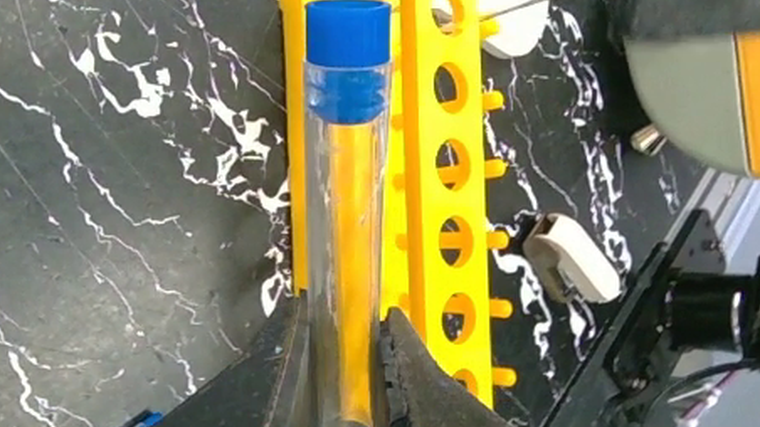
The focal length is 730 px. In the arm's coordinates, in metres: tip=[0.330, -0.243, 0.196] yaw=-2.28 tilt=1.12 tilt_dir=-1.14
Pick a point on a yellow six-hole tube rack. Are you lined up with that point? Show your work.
Yellow six-hole tube rack: pixel (439, 239)
Going straight down, the gripper lands at: (52, 302)
Offset right in the picture ≈ 0.129 m
Offset up in the picture ≈ 0.028 m
Picture right, in the arm's axes = (cos(yaw), sin(yaw)) = (cos(-2.28), sin(-2.28)) = (-0.651, -0.759)
Picture up, in the arm's axes = (-sin(yaw), cos(yaw)) = (0.759, -0.651)
Move = offset right × picture right + offset up × picture up = 0.129 × (-0.651, -0.759) + 0.028 × (0.759, -0.651) = (-0.063, -0.116) m
New position = tip + move = (0.330, -0.243) + (-0.063, -0.116) = (0.267, -0.359) m
Length of the move = √((-0.063)² + (-0.116)²) = 0.132 m
Lined up (within 0.02 m)? 0.132 ≥ 0.02, so no
